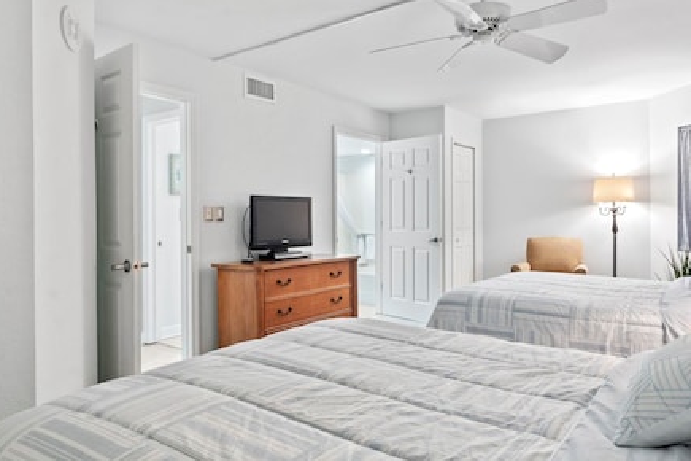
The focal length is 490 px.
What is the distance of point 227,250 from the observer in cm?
415

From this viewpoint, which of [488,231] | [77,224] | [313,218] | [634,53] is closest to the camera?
[77,224]

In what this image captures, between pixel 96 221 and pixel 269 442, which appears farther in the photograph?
pixel 96 221

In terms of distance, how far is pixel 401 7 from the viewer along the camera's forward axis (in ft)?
9.40

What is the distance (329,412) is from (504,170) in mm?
5376

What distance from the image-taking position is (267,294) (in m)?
3.73

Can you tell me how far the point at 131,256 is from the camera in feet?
9.24

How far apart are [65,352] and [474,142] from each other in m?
4.93

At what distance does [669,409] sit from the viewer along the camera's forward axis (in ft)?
2.96

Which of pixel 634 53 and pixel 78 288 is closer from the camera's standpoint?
pixel 78 288

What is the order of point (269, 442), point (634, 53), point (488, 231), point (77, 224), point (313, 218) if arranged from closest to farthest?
point (269, 442)
point (77, 224)
point (634, 53)
point (313, 218)
point (488, 231)

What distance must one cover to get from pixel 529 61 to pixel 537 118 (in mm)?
2111

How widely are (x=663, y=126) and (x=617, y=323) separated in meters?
3.21

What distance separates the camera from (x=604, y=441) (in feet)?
3.19

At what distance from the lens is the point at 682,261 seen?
4.65m

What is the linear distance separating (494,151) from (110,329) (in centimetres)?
479

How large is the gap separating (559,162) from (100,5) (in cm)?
479

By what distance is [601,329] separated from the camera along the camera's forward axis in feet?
8.89

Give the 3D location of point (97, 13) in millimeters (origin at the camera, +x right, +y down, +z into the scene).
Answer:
(-1506, -1335, 3129)

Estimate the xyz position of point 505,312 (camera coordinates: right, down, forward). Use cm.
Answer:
(102, 51, 304)

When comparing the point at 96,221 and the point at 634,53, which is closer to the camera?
the point at 96,221

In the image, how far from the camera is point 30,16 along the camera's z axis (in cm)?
210

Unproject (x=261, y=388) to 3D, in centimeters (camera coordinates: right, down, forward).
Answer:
(-22, 43, 139)
